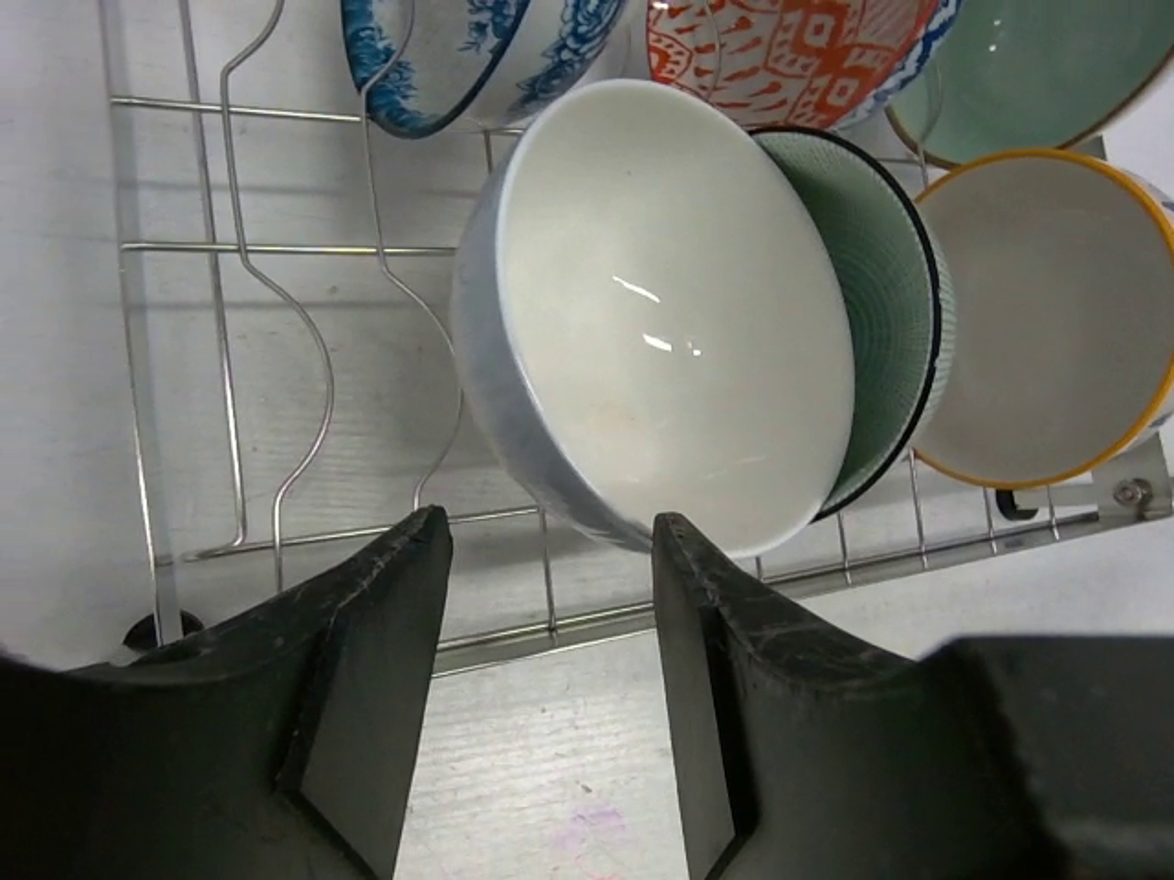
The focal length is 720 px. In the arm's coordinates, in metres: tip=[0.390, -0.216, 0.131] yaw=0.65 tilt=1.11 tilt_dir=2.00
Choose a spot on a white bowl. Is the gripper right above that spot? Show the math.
White bowl: pixel (653, 340)
Where the gripper would land: (429, 546)
Error right in the image ~ 0.040 m
Error up in the image ~ 0.055 m
Image right, in the arm's axes = (cos(yaw), sin(yaw)) = (cos(0.65), sin(0.65)) = (0.796, 0.605)
Image up, in the arm's axes = (-sin(yaw), cos(yaw)) = (-0.605, 0.796)
Move = error right * image right + error up * image up = 0.040 * (0.796, 0.605) + 0.055 * (-0.605, 0.796) = (-0.001, 0.068) m
New position = tip + move = (0.390, -0.216) + (-0.001, 0.068) = (0.389, -0.148) m
Length of the move = sqrt((-0.001)**2 + 0.068**2) = 0.068 m
Lined up (within 0.02 m)? 0.068 >= 0.02, so no
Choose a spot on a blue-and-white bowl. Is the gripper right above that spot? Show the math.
Blue-and-white bowl: pixel (459, 44)
Where the gripper would land: (429, 546)
Error right in the image ~ -0.009 m (measured in the arm's xy plane; from this camera angle, the point appears right of the landing spot)
Error up in the image ~ 0.159 m
Image right, in the arm's axes = (cos(yaw), sin(yaw)) = (cos(0.65), sin(0.65)) = (0.796, 0.605)
Image up, in the arm's axes = (-sin(yaw), cos(yaw)) = (-0.605, 0.796)
Move = error right * image right + error up * image up = -0.009 * (0.796, 0.605) + 0.159 * (-0.605, 0.796) = (-0.103, 0.121) m
New position = tip + move = (0.390, -0.216) + (-0.103, 0.121) = (0.287, -0.095) m
Length of the move = sqrt((-0.103)**2 + 0.121**2) = 0.159 m
Lined up (within 0.02 m)? 0.159 >= 0.02, so no
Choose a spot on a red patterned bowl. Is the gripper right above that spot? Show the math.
Red patterned bowl: pixel (773, 63)
Where the gripper would land: (429, 546)
Error right in the image ~ 0.106 m
Error up in the image ~ 0.179 m
Image right, in the arm's axes = (cos(yaw), sin(yaw)) = (cos(0.65), sin(0.65)) = (0.796, 0.605)
Image up, in the arm's axes = (-sin(yaw), cos(yaw)) = (-0.605, 0.796)
Move = error right * image right + error up * image up = 0.106 * (0.796, 0.605) + 0.179 * (-0.605, 0.796) = (-0.024, 0.207) m
New position = tip + move = (0.390, -0.216) + (-0.024, 0.207) = (0.366, -0.009) m
Length of the move = sqrt((-0.024)**2 + 0.207**2) = 0.208 m
Lined up (within 0.02 m)? 0.208 >= 0.02, so no
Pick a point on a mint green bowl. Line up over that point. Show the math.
Mint green bowl: pixel (886, 257)
Where the gripper would land: (429, 546)
Error right in the image ~ 0.083 m
Error up in the image ~ 0.069 m
Image right, in the arm's axes = (cos(yaw), sin(yaw)) = (cos(0.65), sin(0.65)) = (0.796, 0.605)
Image up, in the arm's axes = (-sin(yaw), cos(yaw)) = (-0.605, 0.796)
Move = error right * image right + error up * image up = 0.083 * (0.796, 0.605) + 0.069 * (-0.605, 0.796) = (0.024, 0.105) m
New position = tip + move = (0.390, -0.216) + (0.024, 0.105) = (0.414, -0.111) m
Length of the move = sqrt(0.024**2 + 0.105**2) = 0.108 m
Lined up before the move (within 0.02 m)? 0.108 >= 0.02, so no
